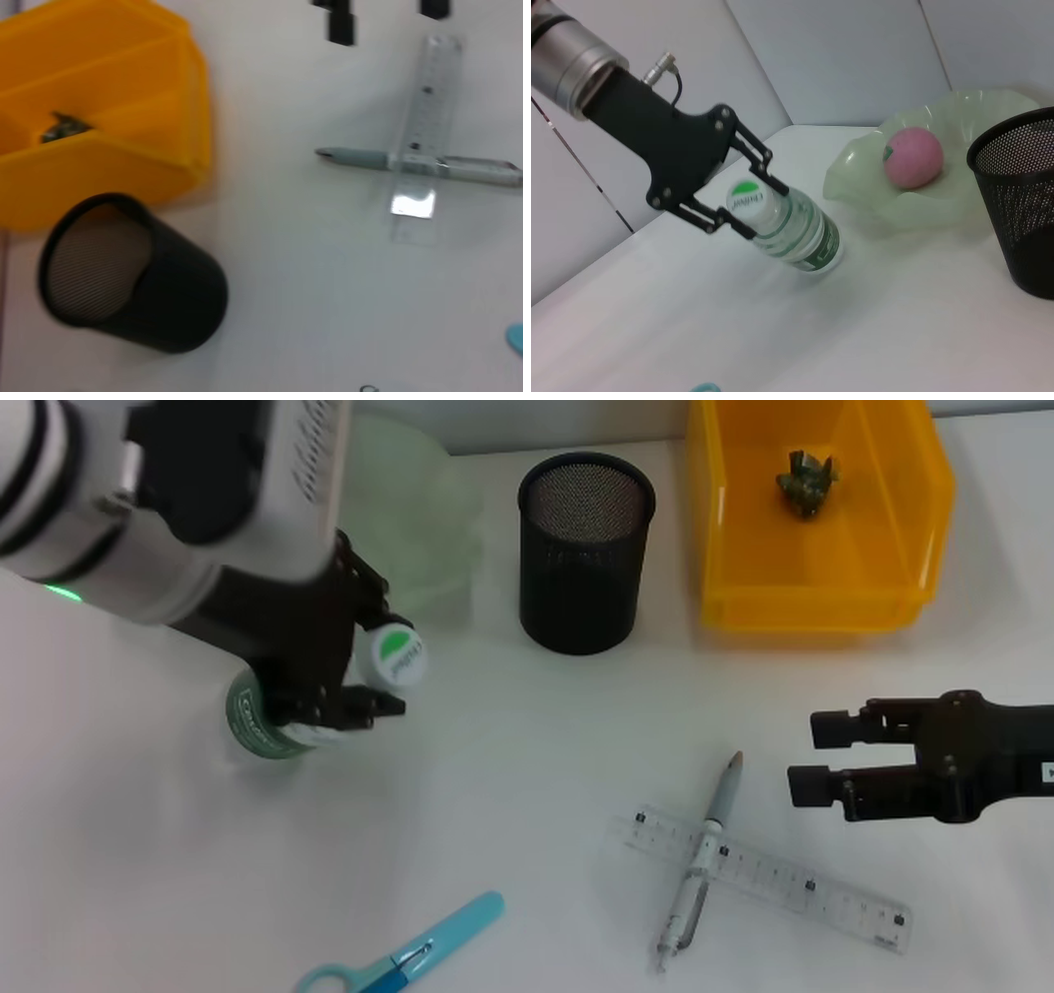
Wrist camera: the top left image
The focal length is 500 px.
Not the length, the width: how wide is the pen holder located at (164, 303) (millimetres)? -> 74 millimetres.
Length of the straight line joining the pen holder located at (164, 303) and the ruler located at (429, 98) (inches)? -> 9.2 inches.
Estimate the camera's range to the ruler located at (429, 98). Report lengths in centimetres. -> 36.3 centimetres.
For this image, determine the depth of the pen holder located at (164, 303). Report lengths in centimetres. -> 29.7 centimetres.
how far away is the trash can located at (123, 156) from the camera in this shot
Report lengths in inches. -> 13.2 inches.
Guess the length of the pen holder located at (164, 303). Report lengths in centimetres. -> 12.7 centimetres.
